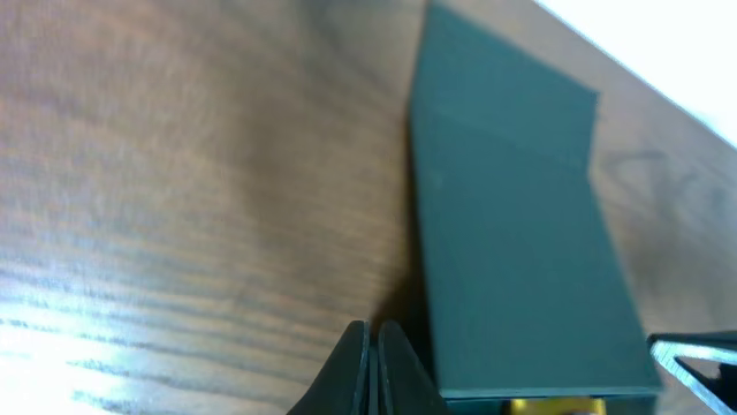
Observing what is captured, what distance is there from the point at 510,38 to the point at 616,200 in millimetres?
196

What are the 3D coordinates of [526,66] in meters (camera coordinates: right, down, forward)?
(0.129, -0.117, 0.308)

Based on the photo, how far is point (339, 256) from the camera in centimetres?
23.5

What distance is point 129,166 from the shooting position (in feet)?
0.604

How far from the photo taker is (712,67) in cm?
37.3

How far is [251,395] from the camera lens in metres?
0.212

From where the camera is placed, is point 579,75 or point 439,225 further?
point 579,75

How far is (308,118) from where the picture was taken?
0.225 metres

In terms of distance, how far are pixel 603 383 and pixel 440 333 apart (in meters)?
0.128

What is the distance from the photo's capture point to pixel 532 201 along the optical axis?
10.81 inches

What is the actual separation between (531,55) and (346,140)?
187 mm

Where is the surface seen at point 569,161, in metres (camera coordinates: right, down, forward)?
(0.176, -0.041, 0.330)

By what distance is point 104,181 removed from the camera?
0.179m

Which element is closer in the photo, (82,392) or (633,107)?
(82,392)

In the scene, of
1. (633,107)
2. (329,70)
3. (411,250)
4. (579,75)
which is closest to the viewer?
(329,70)

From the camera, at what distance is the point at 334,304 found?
0.234m

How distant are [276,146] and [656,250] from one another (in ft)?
1.380

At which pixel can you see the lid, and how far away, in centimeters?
(518, 243), 24.5 centimeters
